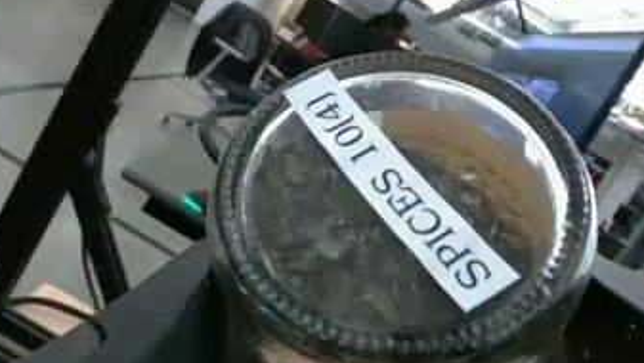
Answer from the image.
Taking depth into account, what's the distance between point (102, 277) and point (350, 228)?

0.561 m

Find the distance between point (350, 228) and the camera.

0.085 m

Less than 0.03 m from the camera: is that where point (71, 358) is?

no

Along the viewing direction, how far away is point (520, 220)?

0.084 m

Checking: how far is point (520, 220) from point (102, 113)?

0.538 m

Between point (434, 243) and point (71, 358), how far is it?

0.046 m

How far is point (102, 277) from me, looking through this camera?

0.597 m

